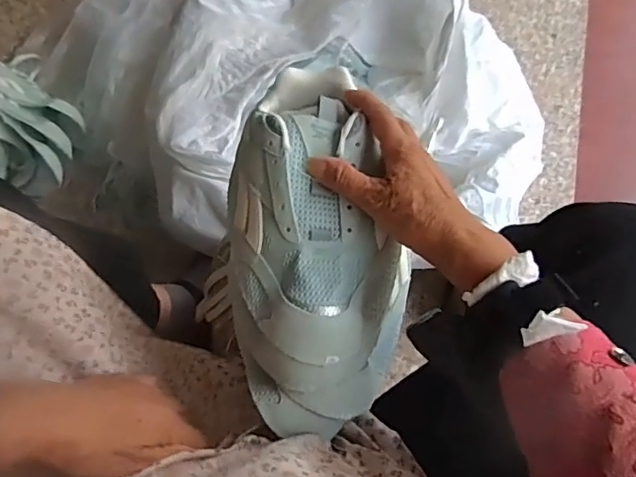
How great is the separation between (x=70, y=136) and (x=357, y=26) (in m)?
0.508

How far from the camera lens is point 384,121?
1.336 feet

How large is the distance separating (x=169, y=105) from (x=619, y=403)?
689 mm

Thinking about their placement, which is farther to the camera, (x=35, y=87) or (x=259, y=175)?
(x=35, y=87)

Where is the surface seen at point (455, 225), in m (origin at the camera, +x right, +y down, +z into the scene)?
(0.092, -0.008, 0.361)

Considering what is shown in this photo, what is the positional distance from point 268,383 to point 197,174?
396 mm

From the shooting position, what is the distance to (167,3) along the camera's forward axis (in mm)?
968

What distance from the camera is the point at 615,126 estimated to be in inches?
39.79

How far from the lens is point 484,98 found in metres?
0.853

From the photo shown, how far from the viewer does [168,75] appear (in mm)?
844

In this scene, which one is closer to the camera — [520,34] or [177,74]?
[177,74]

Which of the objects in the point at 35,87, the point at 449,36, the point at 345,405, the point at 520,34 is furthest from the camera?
the point at 520,34

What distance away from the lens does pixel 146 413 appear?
1.179ft

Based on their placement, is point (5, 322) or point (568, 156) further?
point (568, 156)

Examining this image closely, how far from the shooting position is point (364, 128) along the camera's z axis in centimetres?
41.8

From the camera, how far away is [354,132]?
417mm

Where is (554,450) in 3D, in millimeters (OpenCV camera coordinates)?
(130, 116, 297)

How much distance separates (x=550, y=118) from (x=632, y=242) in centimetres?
66.3

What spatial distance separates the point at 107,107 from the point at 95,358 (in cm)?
60.7

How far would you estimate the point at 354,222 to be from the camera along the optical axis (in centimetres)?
41.0

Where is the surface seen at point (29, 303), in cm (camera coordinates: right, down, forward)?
(-21.7, 4.9, 40.8)

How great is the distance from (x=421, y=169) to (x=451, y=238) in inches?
2.26

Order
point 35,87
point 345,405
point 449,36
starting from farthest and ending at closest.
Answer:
1. point 35,87
2. point 449,36
3. point 345,405
